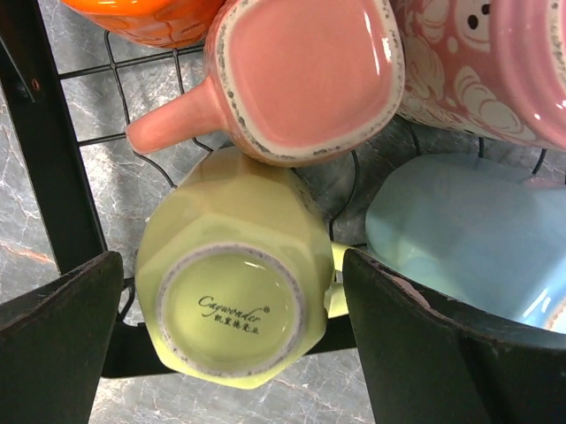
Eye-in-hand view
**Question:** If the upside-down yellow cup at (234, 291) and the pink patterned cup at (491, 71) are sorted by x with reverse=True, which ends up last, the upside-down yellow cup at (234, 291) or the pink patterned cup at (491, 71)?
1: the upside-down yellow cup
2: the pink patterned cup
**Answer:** 1: the upside-down yellow cup

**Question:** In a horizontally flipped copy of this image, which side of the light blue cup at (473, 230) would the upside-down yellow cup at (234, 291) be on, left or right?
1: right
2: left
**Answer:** 1: right

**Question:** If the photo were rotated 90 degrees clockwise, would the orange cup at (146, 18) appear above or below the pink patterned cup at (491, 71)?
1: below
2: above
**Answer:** 2: above

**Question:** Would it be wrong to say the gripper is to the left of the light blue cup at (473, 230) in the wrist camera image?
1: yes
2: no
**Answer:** 2: no

